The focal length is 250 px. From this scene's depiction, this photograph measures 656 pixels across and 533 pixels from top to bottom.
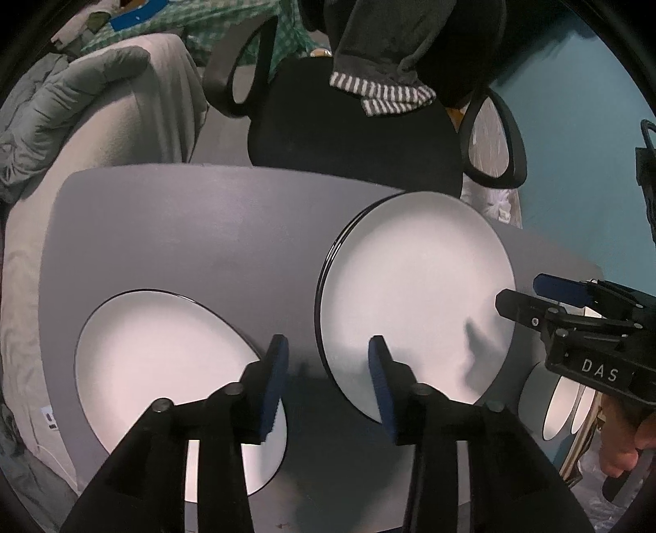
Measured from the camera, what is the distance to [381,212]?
0.505ft

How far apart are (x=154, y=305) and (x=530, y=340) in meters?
0.383

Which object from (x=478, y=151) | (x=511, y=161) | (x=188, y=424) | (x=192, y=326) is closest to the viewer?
(x=188, y=424)

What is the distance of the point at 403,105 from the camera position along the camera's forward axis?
17.94 inches

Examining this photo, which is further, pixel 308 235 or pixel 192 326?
pixel 308 235

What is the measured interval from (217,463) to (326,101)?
1.855 feet

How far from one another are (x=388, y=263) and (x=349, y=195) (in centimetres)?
6.2

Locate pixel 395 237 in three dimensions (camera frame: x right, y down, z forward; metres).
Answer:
(0.048, -0.028, 0.175)

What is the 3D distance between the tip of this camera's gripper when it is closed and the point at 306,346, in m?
0.053

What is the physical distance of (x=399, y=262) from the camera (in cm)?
18.3

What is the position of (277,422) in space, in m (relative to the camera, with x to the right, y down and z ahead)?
(-0.032, 0.093, 0.140)

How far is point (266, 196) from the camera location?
0.586ft

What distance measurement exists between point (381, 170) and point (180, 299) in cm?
42.8

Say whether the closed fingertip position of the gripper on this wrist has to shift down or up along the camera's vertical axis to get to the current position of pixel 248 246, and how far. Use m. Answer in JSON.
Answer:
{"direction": "up", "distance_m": 0.056}

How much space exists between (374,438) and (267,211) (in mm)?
207

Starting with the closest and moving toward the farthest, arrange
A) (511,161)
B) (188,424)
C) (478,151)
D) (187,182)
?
(188,424) < (187,182) < (511,161) < (478,151)

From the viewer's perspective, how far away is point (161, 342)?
0.479ft

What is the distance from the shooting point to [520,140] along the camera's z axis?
338 millimetres

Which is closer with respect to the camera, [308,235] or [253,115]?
[308,235]

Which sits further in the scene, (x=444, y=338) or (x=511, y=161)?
(x=511, y=161)

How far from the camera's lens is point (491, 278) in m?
0.185

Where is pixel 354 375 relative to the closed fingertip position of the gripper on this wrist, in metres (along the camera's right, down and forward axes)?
(0.019, 0.032, 0.030)

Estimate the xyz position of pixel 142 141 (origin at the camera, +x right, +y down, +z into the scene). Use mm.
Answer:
(-524, -382, 490)

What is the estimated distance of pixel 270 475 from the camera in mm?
131

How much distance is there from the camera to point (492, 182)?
39.5 cm

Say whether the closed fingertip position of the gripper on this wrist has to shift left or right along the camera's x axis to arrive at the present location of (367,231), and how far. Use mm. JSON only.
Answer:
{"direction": "right", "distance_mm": 26}

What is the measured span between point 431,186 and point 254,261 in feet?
1.413
